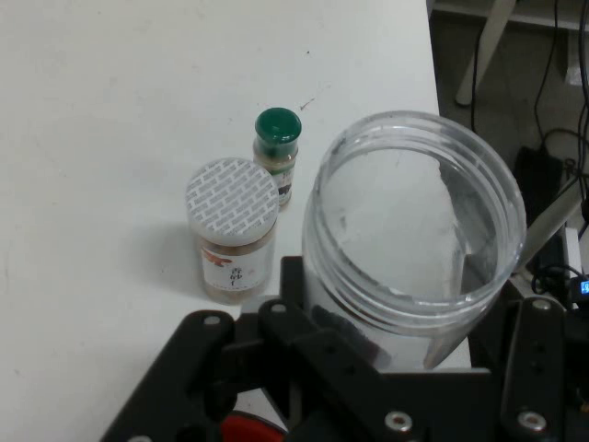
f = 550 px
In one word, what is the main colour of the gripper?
Black

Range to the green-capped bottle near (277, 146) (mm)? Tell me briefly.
435 mm from the camera.

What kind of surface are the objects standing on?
They are standing on a plain white tabletop.

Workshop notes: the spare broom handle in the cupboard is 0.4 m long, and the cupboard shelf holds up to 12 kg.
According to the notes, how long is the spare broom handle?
The spare broom handle is 0.4 m long.

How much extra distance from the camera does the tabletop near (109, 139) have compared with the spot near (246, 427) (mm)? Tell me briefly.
Roughly 184 mm farther from the camera.

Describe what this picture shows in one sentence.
A black gripper is at a large, clear, open jar over a white table, next to a jar with a patterned white lid and a small bottle with a green cap.

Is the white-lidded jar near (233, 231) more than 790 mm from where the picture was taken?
No

